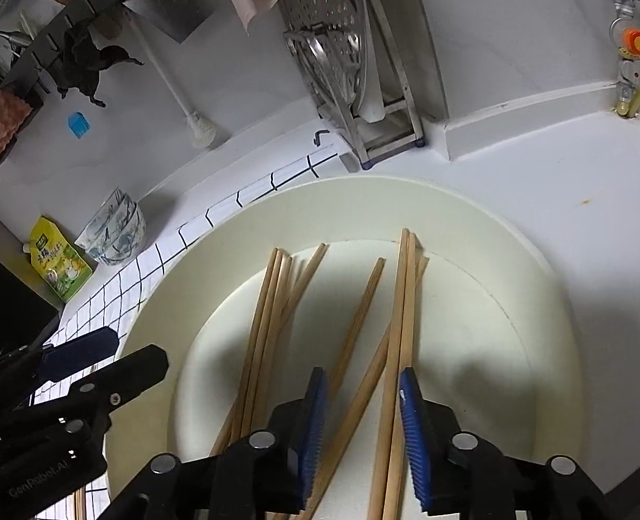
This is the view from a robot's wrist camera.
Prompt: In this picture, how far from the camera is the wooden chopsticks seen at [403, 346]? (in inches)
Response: about 7.1 in

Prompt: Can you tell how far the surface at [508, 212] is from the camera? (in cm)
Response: about 24.3 cm

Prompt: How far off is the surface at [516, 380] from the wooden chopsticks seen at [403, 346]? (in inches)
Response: about 2.7 in

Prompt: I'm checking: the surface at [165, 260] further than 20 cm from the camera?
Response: yes

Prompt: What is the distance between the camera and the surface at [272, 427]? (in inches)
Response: about 3.3 in

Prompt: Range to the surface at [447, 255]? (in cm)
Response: about 20.3 cm

